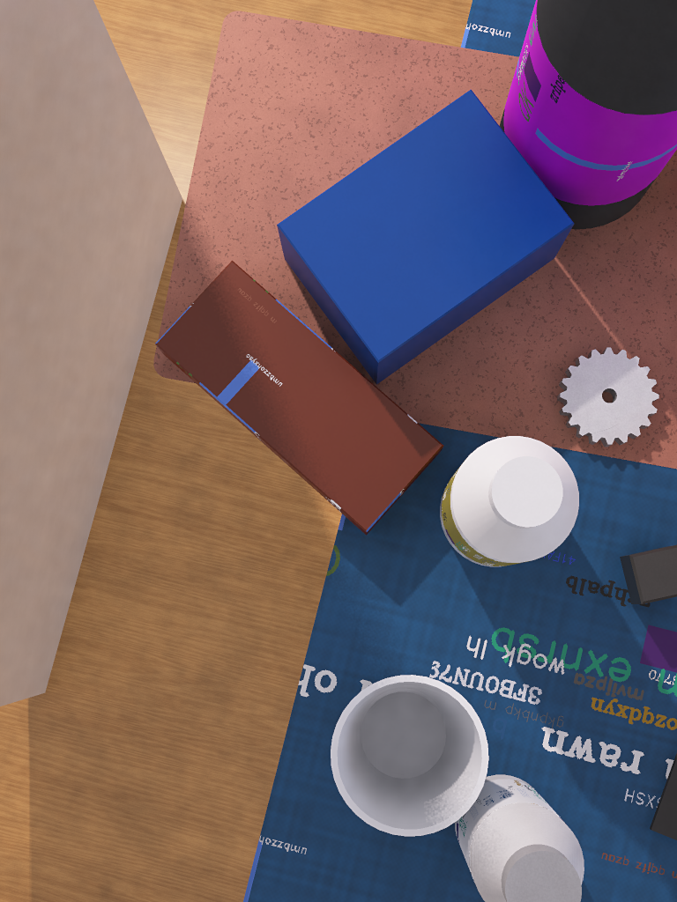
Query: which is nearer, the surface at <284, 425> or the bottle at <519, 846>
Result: The bottle at <519, 846>.
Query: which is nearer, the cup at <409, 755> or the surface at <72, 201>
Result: The cup at <409, 755>.
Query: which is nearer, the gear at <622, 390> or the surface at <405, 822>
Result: The surface at <405, 822>.
